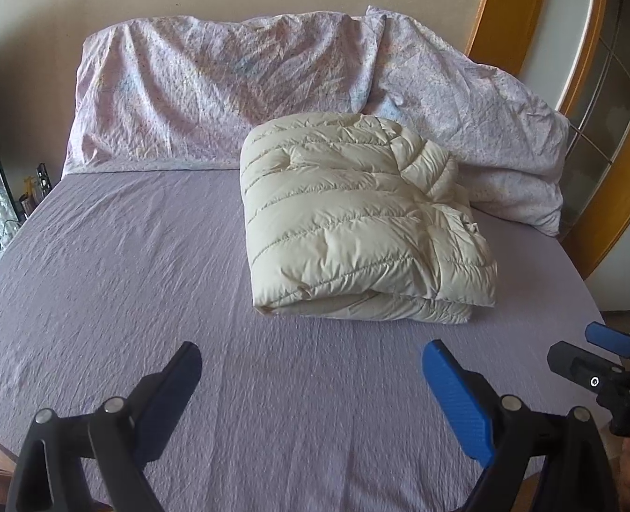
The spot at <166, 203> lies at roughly 37.8 centimetres from the camera.
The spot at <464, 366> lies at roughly 28.5 centimetres from the camera.
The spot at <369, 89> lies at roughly 46.0 centimetres from the camera.
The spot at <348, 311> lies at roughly 28.4 centimetres from the camera.
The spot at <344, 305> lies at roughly 28.4 centimetres from the camera.
